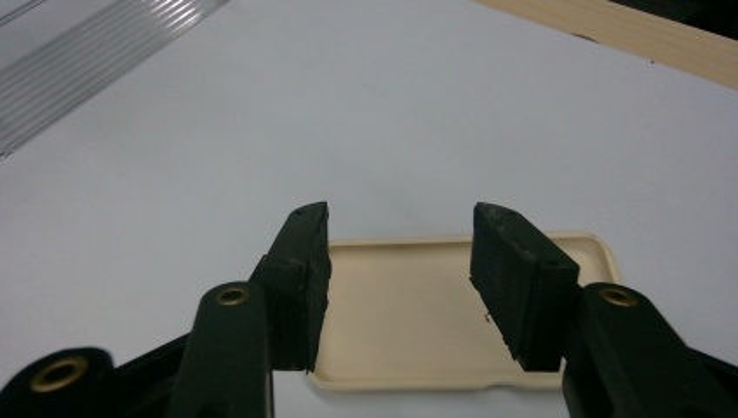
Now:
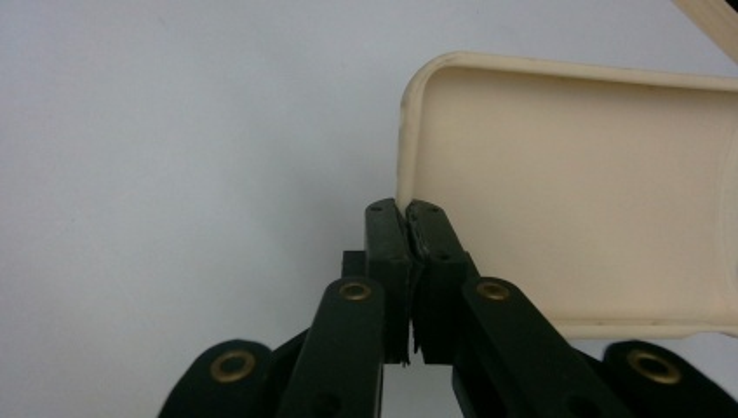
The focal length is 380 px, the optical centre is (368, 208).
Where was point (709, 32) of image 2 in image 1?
[558, 17]
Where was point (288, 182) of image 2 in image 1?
[218, 250]
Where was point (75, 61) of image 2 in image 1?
[70, 219]
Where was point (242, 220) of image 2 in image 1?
[190, 287]
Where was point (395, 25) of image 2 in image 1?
[280, 115]
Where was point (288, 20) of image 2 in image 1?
[203, 141]
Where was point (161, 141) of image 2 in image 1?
[128, 252]
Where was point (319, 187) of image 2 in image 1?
[241, 247]
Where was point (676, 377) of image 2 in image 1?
on the gripper
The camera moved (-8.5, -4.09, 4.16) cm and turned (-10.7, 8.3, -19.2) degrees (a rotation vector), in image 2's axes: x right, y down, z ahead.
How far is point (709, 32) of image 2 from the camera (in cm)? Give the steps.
Same point in image 1: (558, 17)
Lens distortion: small
Without the rotation = (558, 17) rotated by (10.7, -8.3, 19.2) degrees = (573, 8)
Disparity in x = 573 - 709 = -136 px
Pixels from centre = 573 - 368 = 205 px
Depth = (focal length * move right - pixels from centre * move ahead) / disparity = (380 * (-8.5) - 205 * 4.16) / (-136) = (-3230 - 852.8) / (-136) = -4082.8 / (-136) = 30.0 cm
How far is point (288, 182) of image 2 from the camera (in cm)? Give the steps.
Same point in image 1: (218, 250)
Lens distortion: small
Without the rotation = (218, 250) rotated by (10.7, -8.3, 19.2) degrees = (155, 115)
Disparity in x = 155 - 288 = -133 px
Pixels from centre = 155 - 368 = -213 px
Depth = (focal length * move right - pixels from centre * move ahead) / disparity = (380 * (-8.5) - (-213) * 4.16) / (-133) = (-3230 - (-886.08)) / (-133) = -2343.92 / (-133) = 17.6 cm
